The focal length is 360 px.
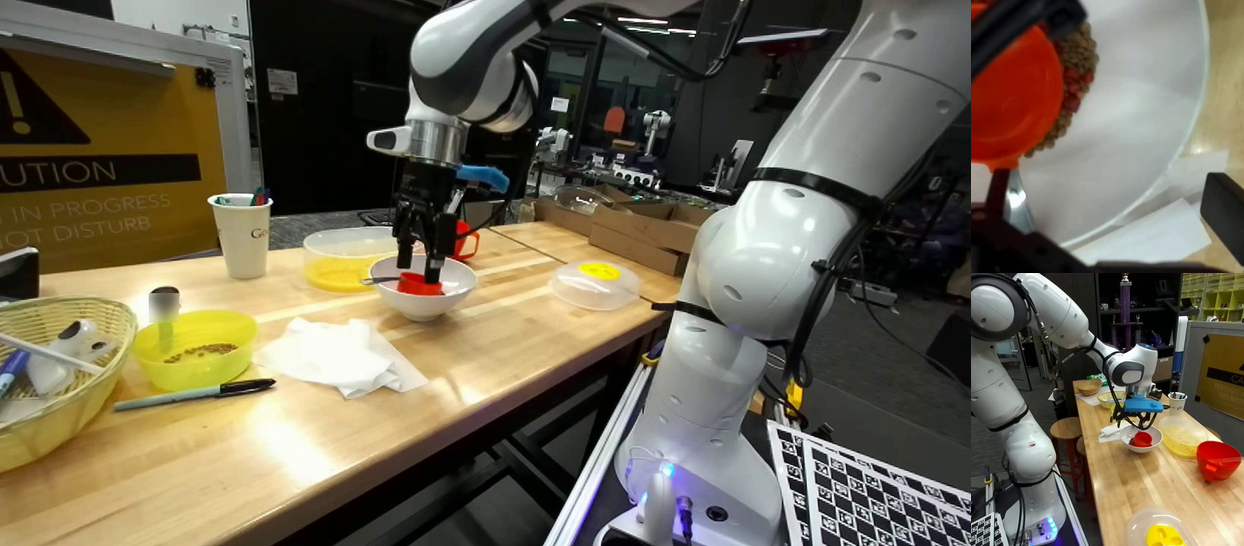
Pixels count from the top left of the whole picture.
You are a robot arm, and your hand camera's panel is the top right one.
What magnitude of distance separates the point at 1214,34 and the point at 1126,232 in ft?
0.505

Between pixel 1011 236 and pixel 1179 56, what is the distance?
13.2 centimetres

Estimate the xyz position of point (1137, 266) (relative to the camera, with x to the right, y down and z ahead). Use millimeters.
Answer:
(8, 35, 99)

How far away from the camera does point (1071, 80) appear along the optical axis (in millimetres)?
206

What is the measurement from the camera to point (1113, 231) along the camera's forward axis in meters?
0.283

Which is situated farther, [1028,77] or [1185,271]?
[1028,77]

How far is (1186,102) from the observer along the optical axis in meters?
0.193

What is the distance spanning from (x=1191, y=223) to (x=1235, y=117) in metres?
0.087

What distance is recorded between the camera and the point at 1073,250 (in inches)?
11.05

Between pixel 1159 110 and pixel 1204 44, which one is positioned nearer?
pixel 1204 44

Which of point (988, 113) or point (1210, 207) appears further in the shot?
point (988, 113)

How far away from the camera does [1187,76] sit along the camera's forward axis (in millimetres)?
191

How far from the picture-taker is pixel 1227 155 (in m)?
0.297

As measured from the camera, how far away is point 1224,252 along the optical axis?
352 mm

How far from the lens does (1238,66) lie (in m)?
0.263

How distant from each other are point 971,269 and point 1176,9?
0.145m

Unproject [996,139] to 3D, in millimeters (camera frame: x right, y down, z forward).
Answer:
(-62, 2, 193)
